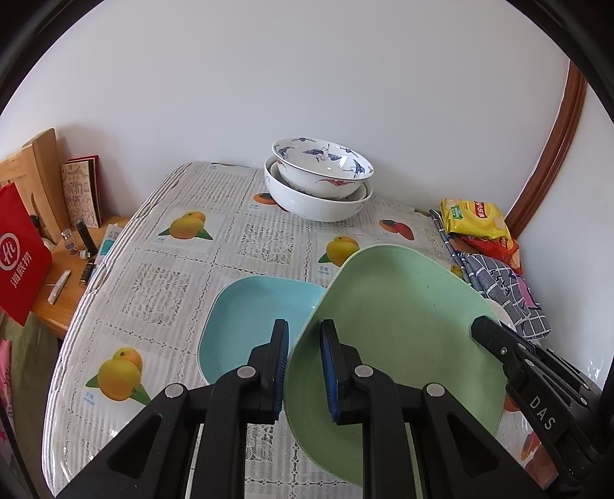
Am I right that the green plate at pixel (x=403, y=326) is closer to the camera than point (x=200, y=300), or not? Yes.
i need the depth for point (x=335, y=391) 7.2cm.
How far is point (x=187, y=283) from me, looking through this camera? 27.1cm.
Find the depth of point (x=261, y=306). 26.5cm.
